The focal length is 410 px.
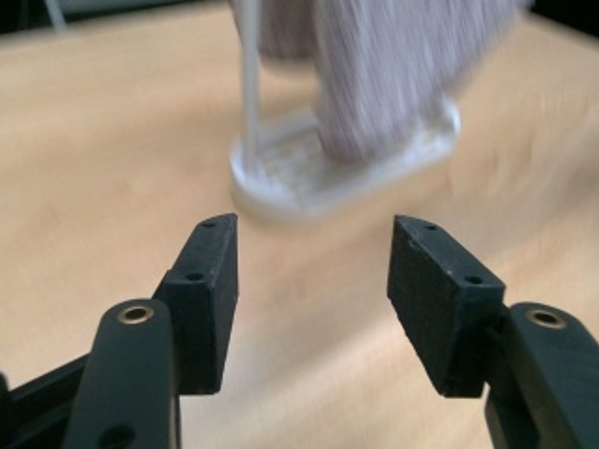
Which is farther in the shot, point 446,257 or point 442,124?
point 442,124

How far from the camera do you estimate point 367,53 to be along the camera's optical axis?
0.170m

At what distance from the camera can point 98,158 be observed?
25.9cm

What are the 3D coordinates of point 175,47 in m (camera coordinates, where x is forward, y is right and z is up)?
(0.373, -0.117, 0.166)

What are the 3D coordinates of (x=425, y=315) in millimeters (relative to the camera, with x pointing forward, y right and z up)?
(86, 26, -19)

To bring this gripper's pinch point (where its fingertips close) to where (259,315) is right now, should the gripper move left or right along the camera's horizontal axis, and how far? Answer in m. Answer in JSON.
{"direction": "left", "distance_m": 0.022}

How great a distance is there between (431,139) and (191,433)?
22.6 cm

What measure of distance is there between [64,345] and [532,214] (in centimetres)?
27.0

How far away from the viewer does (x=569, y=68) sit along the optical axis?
408mm

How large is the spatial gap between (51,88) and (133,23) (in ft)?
0.447

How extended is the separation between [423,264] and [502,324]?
19 millimetres

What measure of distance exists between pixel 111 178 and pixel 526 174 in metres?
0.276

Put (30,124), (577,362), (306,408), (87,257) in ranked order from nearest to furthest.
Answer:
(577,362), (306,408), (87,257), (30,124)

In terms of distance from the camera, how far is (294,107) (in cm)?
32.1

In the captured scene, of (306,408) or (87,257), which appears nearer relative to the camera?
(306,408)

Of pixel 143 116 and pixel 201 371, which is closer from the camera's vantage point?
pixel 201 371

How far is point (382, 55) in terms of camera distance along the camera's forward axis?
0.574 ft

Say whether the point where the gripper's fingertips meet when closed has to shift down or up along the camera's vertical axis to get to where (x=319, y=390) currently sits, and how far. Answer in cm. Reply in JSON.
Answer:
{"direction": "down", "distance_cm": 6.2}

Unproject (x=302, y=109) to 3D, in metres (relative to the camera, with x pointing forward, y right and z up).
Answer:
(0.321, 0.002, 0.091)

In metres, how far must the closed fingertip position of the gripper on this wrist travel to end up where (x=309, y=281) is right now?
0.098

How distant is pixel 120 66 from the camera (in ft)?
1.117

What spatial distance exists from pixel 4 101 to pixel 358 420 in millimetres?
326

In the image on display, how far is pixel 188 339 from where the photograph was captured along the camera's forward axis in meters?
0.075

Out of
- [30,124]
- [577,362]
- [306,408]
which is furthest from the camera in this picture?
[30,124]

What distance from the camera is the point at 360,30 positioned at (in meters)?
0.164

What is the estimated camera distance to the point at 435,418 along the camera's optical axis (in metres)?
0.170

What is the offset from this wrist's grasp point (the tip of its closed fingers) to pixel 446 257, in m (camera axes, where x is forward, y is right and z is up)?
(-0.031, 0.026, 0.001)
